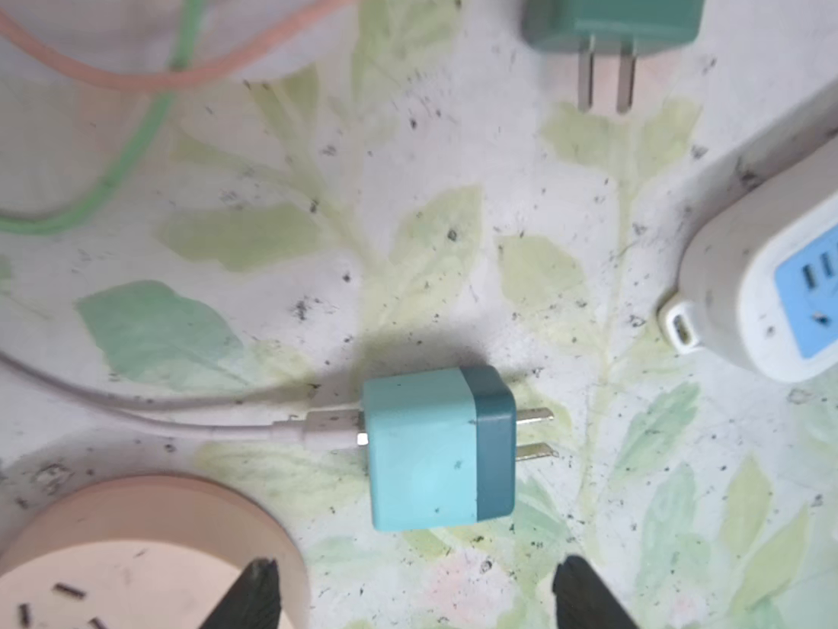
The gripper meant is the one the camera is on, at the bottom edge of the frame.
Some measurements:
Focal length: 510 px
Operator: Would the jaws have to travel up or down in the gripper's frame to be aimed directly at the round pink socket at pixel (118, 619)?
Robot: In the gripper's own frame, the vertical direction toward the round pink socket at pixel (118, 619) is down.
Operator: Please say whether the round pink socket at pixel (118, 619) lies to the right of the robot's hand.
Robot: no
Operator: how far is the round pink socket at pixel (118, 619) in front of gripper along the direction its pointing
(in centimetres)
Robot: The approach-axis offset between the TCP and the round pink socket at pixel (118, 619) is 3.1 centimeters.
